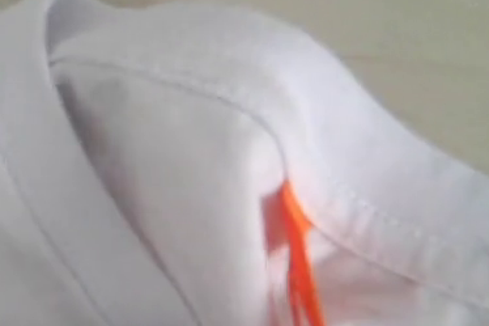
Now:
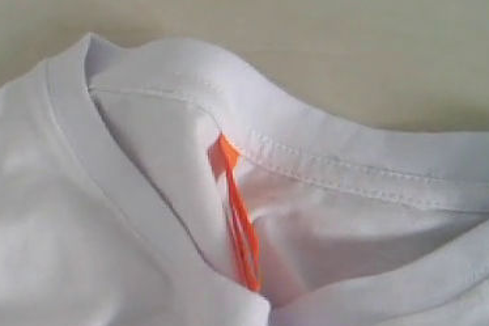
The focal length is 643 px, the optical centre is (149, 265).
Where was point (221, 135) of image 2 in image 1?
[286, 181]
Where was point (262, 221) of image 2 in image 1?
out of view
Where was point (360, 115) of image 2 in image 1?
out of view
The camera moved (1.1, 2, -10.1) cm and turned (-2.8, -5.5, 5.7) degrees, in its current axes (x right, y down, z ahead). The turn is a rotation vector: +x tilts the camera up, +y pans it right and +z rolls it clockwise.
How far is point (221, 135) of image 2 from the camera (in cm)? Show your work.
Same point in image 1: (286, 181)
Lens distortion: small
Corrected for the turn = (286, 181) rotated by (2.8, 5.5, -5.7) degrees = (342, 129)
Disparity in x = 342 − 221 = 121 px
Pixels from centre = 342 − 149 = 193 px
Depth = (focal length × move right − pixels from centre × move ahead) / disparity = (643 × 1.1 − 193 × (-10.1)) / 121 = (707.3 − (-1949.3)) / 121 = 2656.6 / 121 = 22.0 cm
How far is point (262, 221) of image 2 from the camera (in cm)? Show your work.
Same point in image 1: out of view, so can't triangulate
Depth by eye ≈ 21.6 cm
